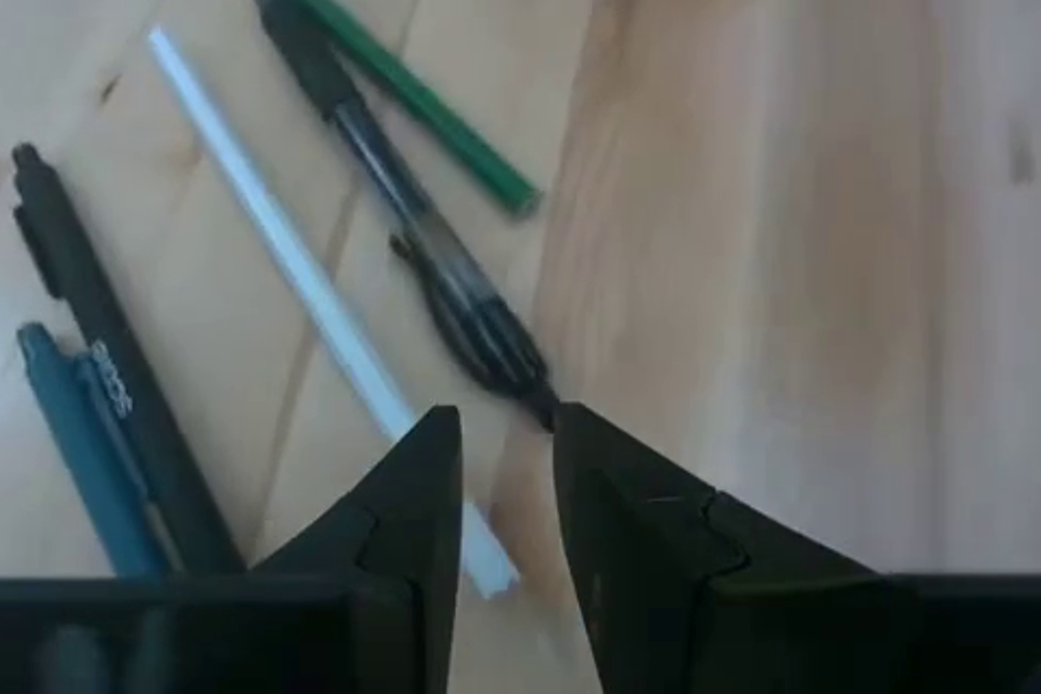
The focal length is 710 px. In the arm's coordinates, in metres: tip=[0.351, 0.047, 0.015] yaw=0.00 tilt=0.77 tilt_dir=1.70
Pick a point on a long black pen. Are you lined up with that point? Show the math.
Long black pen: at (484, 335)
Going straight down, the gripper lands at: (513, 462)
Error right in the image ≈ -0.005 m
Error up in the image ≈ 0.024 m
Image right, in the arm's axes = (cos(yaw), sin(yaw)) = (cos(0.00), sin(0.00)) = (1.000, 0.000)
Image up, in the arm's axes = (-sin(yaw), cos(yaw)) = (0.000, 1.000)
Move = error right × image right + error up × image up = -0.005 × (1.000, 0.000) + 0.024 × (0.000, 1.000) = (-0.005, 0.024) m
New position = tip + move = (0.351, 0.047) + (-0.005, 0.024) = (0.346, 0.071) m
Length of the move = √((-0.005)² + 0.024²) = 0.025 m
Lined up (within 0.02 m)? 0.025 ≥ 0.02, so no
